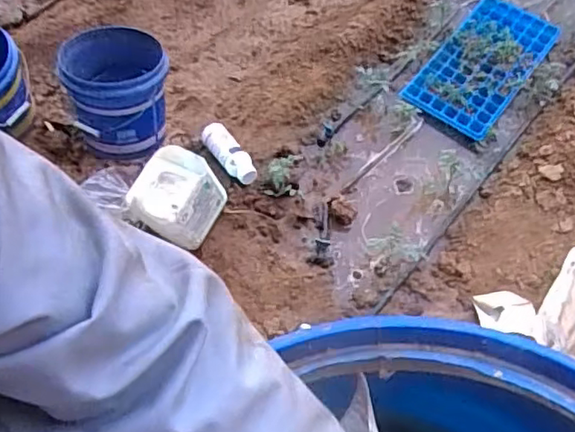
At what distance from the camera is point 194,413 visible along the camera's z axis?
0.983ft

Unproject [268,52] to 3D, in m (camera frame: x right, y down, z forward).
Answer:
(-0.059, -0.508, 1.864)

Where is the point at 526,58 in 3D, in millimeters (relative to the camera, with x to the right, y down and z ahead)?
(717, -472, 1757)

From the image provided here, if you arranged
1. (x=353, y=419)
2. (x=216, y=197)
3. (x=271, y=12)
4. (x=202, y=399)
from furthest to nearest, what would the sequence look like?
1. (x=271, y=12)
2. (x=216, y=197)
3. (x=353, y=419)
4. (x=202, y=399)

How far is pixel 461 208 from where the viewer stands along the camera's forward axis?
5.175 feet

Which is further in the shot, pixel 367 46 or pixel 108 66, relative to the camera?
pixel 367 46

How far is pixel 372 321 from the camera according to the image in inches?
18.20

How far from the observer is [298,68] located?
176.3 cm

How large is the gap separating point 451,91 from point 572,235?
52.7cm

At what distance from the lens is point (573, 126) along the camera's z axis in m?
1.637

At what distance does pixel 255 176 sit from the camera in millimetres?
1562

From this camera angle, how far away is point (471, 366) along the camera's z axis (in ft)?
1.469

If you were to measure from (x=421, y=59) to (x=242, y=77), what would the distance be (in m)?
0.547

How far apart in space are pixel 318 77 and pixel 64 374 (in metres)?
1.546

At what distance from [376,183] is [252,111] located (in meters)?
0.415

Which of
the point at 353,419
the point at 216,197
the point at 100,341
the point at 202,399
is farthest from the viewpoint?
the point at 216,197

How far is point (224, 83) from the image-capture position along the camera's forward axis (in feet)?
5.962

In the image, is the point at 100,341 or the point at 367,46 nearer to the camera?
the point at 100,341

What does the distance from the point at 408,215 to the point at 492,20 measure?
0.708 metres

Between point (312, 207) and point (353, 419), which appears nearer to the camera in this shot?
point (353, 419)

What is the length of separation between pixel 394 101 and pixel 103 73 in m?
0.791

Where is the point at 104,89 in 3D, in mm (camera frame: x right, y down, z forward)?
(-444, -309, 1480)

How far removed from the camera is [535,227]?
1.539m
